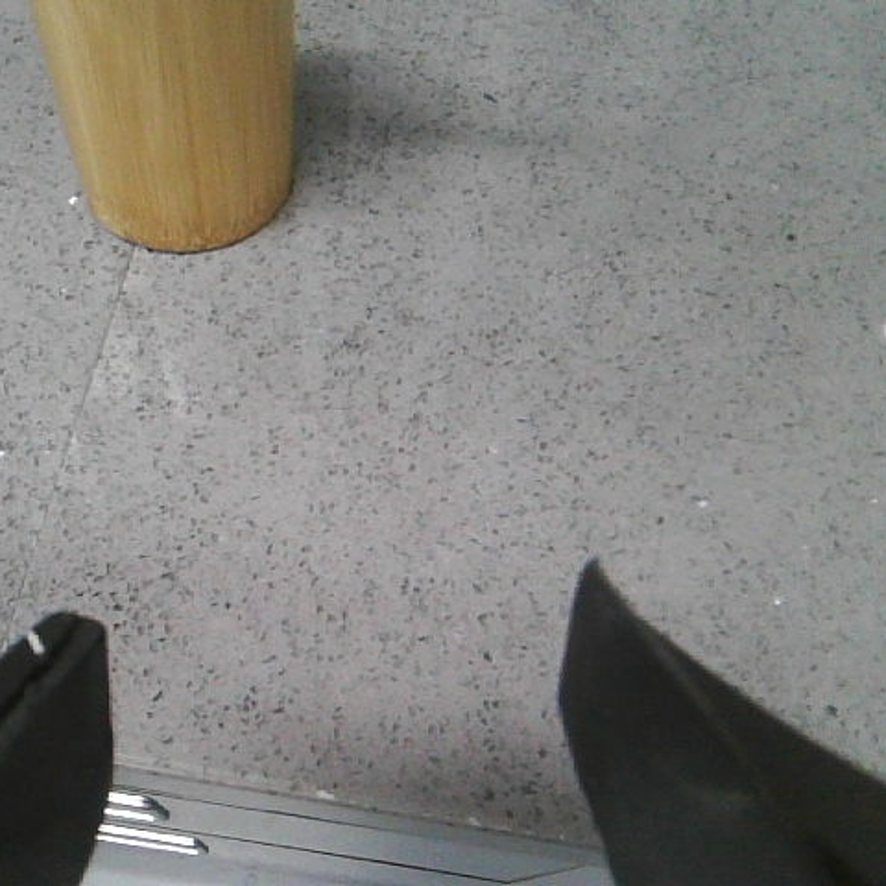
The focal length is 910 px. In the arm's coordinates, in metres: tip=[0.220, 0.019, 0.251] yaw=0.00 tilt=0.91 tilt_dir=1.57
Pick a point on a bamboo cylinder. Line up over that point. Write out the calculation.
Bamboo cylinder: pixel (174, 87)
Going straight down, the gripper lands at: (340, 830)
Gap right in the picture ≈ -0.043 m
Gap up in the picture ≈ 0.192 m
Picture right, in the arm's axes = (cos(yaw), sin(yaw)) = (cos(0.00), sin(0.00)) = (1.000, 0.000)
Picture up, in the arm's axes = (-sin(yaw), cos(yaw)) = (0.000, 1.000)
Move = gap right × picture right + gap up × picture up = -0.043 × (1.000, 0.000) + 0.192 × (0.000, 1.000) = (-0.043, 0.192) m
New position = tip + move = (0.220, 0.019) + (-0.043, 0.192) = (0.177, 0.211) m
Distance to move = √((-0.043)² + 0.192²) = 0.197 m
Lined up already (within 0.02 m)? 0.197 ≥ 0.02, so no
